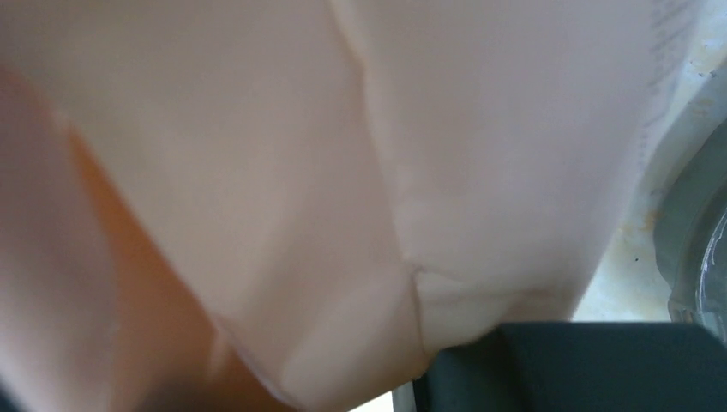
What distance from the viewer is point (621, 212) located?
0.19m

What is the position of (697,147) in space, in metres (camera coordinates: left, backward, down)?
(-0.164, -0.180, -0.030)

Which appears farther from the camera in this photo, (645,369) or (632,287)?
(632,287)

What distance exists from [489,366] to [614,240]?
192 millimetres

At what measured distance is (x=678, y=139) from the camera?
7.09 inches

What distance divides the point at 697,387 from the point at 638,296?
0.686 ft

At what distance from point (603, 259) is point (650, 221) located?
0.097ft

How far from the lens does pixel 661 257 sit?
0.581 ft

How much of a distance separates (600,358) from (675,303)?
151mm

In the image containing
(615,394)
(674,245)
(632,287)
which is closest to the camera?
(615,394)

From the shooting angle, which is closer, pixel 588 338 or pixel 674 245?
pixel 588 338

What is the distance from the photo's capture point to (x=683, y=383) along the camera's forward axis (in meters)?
0.03

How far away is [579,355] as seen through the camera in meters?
0.03

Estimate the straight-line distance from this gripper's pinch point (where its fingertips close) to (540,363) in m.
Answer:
0.12

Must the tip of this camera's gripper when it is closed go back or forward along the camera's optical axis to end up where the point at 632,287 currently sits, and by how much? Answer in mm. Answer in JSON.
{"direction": "forward", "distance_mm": 49}

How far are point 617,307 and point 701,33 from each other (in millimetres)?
139

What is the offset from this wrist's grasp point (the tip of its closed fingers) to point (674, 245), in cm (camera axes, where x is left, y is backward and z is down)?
(-13.6, -0.7, -0.5)

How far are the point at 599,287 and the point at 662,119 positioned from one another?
90mm

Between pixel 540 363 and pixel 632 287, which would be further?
pixel 632 287

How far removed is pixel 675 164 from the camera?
0.599ft

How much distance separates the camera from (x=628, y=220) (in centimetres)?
19.1

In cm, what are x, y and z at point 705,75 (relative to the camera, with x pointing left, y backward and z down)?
(-16.1, -17.3, -6.2)

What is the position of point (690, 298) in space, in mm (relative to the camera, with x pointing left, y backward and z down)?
(-121, -136, 33)

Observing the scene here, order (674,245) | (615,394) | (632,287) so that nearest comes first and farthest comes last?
(615,394) < (674,245) < (632,287)

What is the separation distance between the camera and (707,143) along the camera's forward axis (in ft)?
0.57

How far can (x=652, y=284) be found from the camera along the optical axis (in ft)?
0.64
